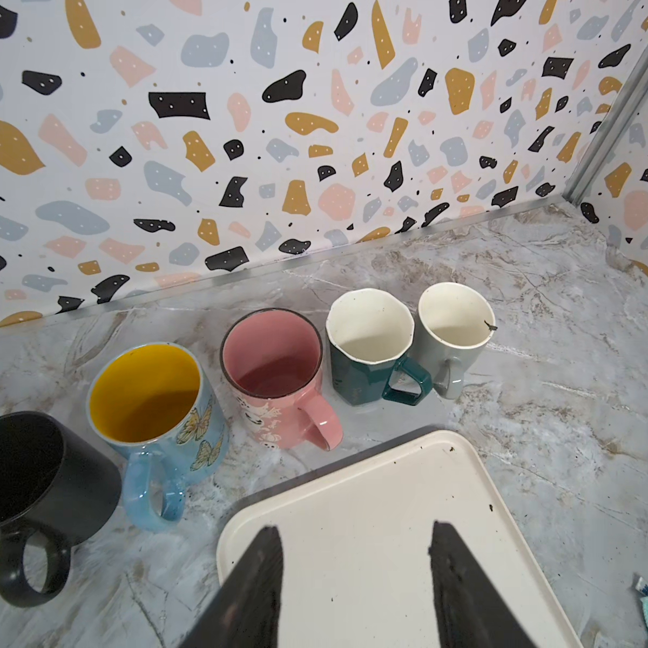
Input: If the pink mug at (x=270, y=354) and the grey mug at (x=457, y=327) swapped places, would the pink mug at (x=270, y=354) end up farther right in the picture?
Output: yes
Input: After trading the spots of the pink mug at (x=270, y=354) and the grey mug at (x=457, y=327), which way would the pink mug at (x=270, y=354) have moved in the picture, left or right?
Output: right
